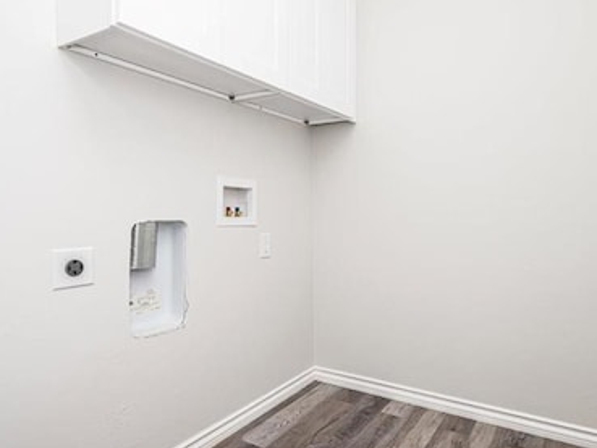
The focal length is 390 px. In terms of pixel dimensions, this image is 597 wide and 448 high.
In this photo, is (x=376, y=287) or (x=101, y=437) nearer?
(x=101, y=437)

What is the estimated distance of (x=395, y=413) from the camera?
6.52 ft

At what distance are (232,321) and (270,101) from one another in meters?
1.05

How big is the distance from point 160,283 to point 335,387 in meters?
1.21

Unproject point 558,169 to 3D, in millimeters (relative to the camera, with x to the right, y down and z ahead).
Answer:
(1168, -245, 1602)

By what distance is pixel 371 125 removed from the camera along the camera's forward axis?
213 cm

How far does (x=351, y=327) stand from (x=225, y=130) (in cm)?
130

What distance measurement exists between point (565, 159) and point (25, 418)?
7.12 feet

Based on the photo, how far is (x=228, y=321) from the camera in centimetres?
189

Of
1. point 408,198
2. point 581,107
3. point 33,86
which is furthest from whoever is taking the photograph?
point 408,198

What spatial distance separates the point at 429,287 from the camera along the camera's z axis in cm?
199

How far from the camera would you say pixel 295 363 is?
230cm

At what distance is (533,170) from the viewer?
1664 millimetres

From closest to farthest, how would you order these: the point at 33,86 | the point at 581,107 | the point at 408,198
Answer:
the point at 33,86 < the point at 581,107 < the point at 408,198

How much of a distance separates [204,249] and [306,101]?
818mm

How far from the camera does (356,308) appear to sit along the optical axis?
226cm

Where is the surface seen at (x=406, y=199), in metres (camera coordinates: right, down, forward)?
(0.59, -0.13, 2.03)

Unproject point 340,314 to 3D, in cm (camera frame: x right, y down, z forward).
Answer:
(27, 53, 233)

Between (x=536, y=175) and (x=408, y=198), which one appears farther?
(x=408, y=198)

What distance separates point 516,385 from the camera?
1760 millimetres

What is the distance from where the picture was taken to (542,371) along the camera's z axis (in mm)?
1692

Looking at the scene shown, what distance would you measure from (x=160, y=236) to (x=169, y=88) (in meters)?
0.61

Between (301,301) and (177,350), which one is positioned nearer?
(177,350)
